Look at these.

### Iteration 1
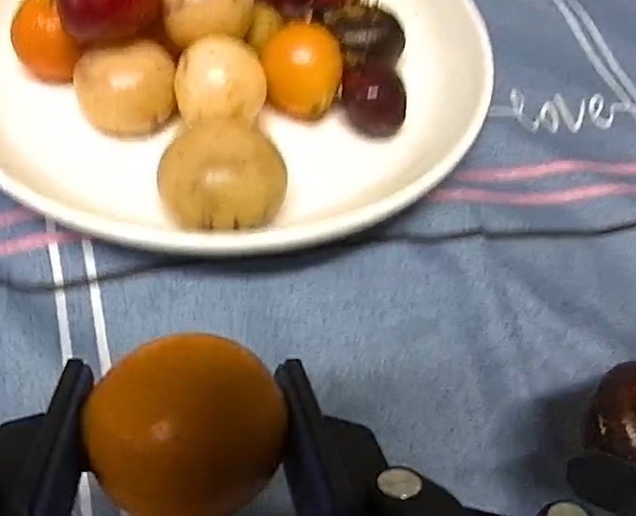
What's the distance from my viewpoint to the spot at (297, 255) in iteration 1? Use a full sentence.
Judging by eye, the spot at (297, 255) in iteration 1 is 8.7 inches from the camera.

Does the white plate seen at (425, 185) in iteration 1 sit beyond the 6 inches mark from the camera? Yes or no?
yes


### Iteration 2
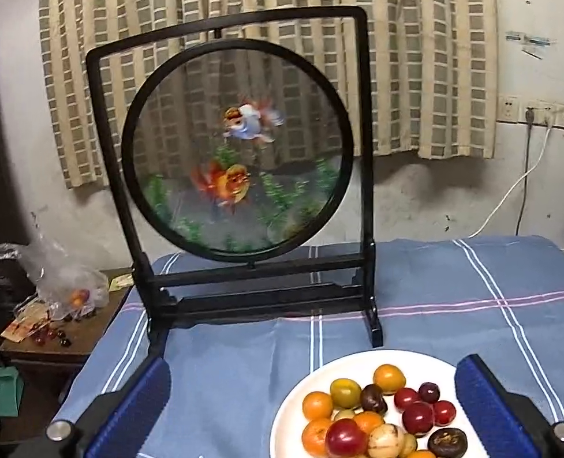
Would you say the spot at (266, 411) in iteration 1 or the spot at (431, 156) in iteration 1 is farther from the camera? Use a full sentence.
Comparing the spot at (431, 156) in iteration 1 and the spot at (266, 411) in iteration 1, the more distant object is the spot at (431, 156) in iteration 1.

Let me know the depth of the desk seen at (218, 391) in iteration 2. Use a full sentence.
The z-distance from the camera to the desk seen at (218, 391) in iteration 2 is 17.1 inches.

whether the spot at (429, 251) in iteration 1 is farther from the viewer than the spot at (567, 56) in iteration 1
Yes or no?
no

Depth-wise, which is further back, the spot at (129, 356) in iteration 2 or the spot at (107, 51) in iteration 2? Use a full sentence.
Checking the spot at (129, 356) in iteration 2 against the spot at (107, 51) in iteration 2, the farther from the camera turns out to be the spot at (129, 356) in iteration 2.

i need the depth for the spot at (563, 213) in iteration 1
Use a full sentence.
The distance from the camera to the spot at (563, 213) in iteration 1 is 9.9 inches.

